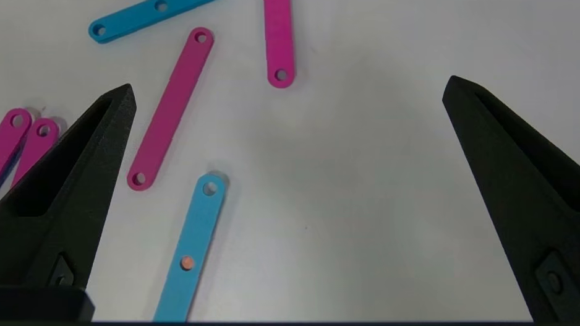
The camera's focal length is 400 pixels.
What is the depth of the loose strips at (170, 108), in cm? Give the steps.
True size ≈ 12.8 cm
Edges: (135, 190), (205, 29)
Size in the image = √((205 − 135)² + (190 − 29)²) = 176 px
Distance = focal length × true size / size in the image = 400 × 12.8 / 176 = 29.1 cm
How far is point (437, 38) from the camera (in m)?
0.31
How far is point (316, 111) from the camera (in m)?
0.30
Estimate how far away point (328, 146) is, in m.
0.29
